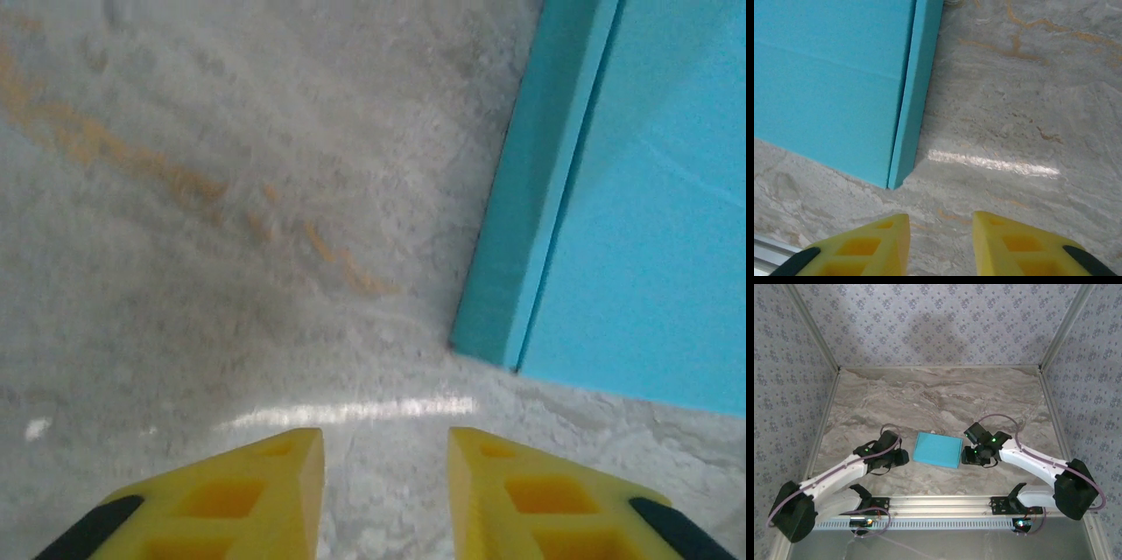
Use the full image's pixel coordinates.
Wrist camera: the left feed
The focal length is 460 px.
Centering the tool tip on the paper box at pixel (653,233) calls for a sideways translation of 7 centimeters to the right.
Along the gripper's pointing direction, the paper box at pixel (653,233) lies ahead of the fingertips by 5 centimeters.
